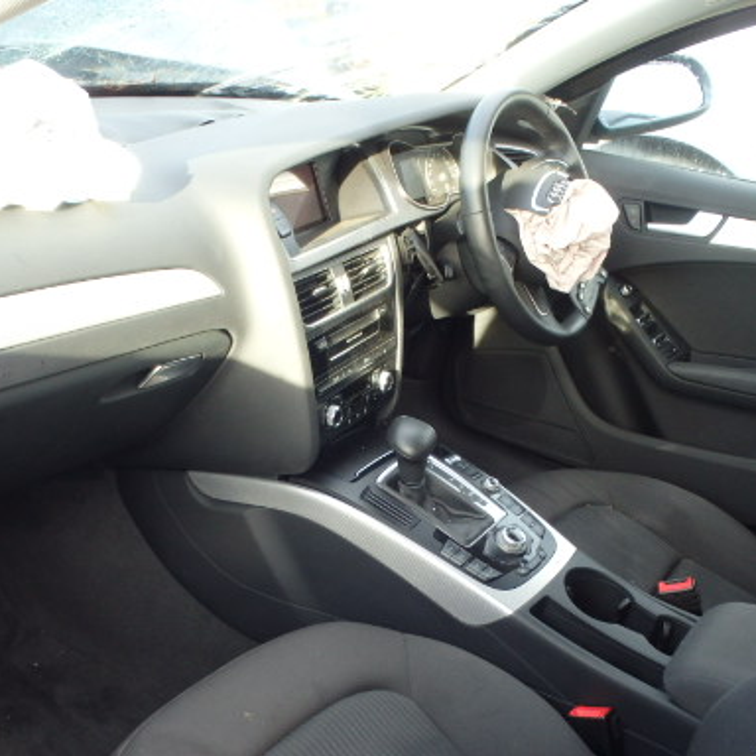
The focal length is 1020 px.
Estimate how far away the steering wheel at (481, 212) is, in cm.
144.3
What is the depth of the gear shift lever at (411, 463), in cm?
124.5
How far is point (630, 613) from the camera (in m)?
1.136
